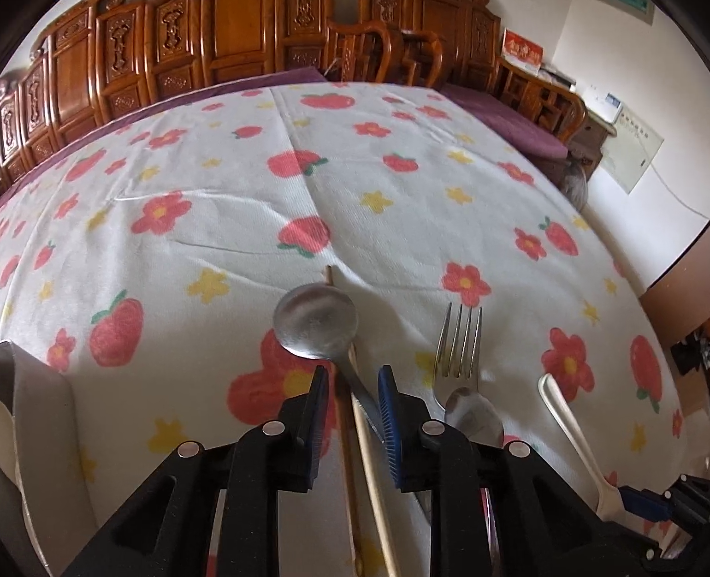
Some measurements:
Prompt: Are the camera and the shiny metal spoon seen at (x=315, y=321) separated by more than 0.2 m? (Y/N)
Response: N

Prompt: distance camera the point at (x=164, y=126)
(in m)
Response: 0.290 m

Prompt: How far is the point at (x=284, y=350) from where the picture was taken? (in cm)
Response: 14.0 cm

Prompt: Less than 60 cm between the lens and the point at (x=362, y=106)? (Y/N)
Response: Y

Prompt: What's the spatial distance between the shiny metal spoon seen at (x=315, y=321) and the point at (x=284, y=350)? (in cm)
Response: 2.2 cm

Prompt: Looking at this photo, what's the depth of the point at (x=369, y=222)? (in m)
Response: 0.200 m

